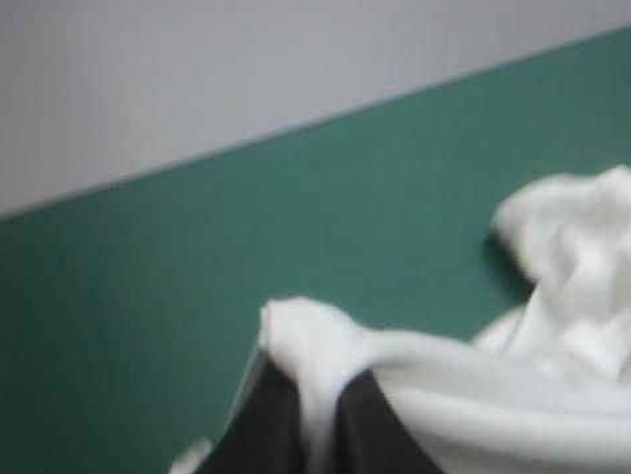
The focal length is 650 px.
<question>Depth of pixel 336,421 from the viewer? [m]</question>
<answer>0.099 m</answer>
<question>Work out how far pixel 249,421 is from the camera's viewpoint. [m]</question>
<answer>0.092 m</answer>
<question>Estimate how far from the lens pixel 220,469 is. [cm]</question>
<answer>8.1 cm</answer>
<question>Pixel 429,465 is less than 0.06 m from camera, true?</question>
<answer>no</answer>
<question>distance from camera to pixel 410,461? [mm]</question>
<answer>82 mm</answer>
